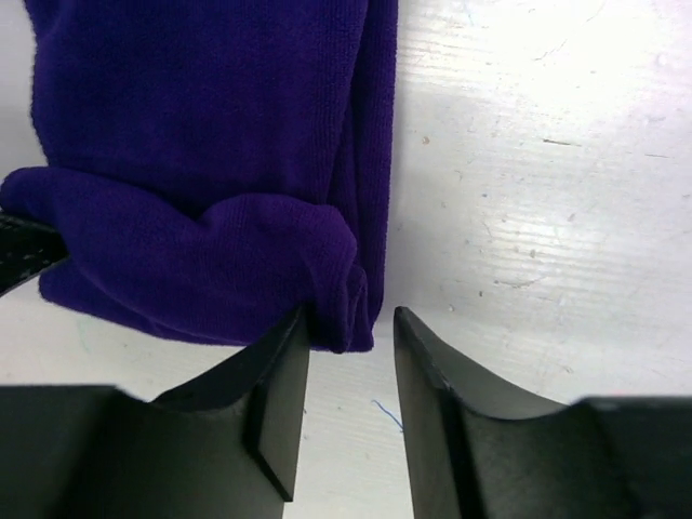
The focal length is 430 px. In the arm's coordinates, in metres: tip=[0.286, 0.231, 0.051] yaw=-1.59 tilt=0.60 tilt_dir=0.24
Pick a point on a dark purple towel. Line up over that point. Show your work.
Dark purple towel: at (214, 132)
Spot straight below the gripper: (354, 310)
Gap right in the image ~ -0.056 m
Gap up in the image ~ 0.062 m
Image right, in the arm's axes = (cos(yaw), sin(yaw)) = (cos(-1.59), sin(-1.59)) = (-0.019, -1.000)
Image up, in the arm's axes = (-sin(yaw), cos(yaw)) = (1.000, -0.019)
Move = gap right * image right + gap up * image up = -0.056 * (-0.019, -1.000) + 0.062 * (1.000, -0.019) = (0.063, 0.055) m
New position = tip + move = (0.286, 0.231) + (0.063, 0.055) = (0.349, 0.286) m
Distance to move = sqrt(0.063**2 + 0.055**2) = 0.084 m
Lined up before moving (within 0.02 m)? 0.084 >= 0.02, so no
